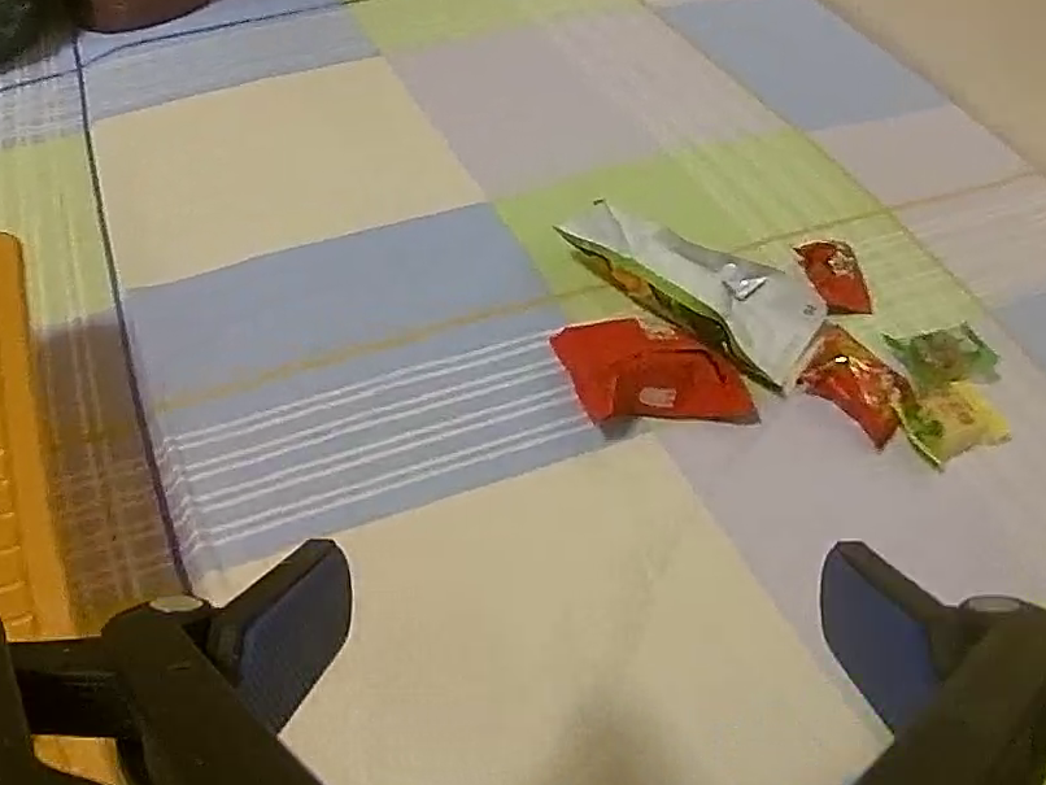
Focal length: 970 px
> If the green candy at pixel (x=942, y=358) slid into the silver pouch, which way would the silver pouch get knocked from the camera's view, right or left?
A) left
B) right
A
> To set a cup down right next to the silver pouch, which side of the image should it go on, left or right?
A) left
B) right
B
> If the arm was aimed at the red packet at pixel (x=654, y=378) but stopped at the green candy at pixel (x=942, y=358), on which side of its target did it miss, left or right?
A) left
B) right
B
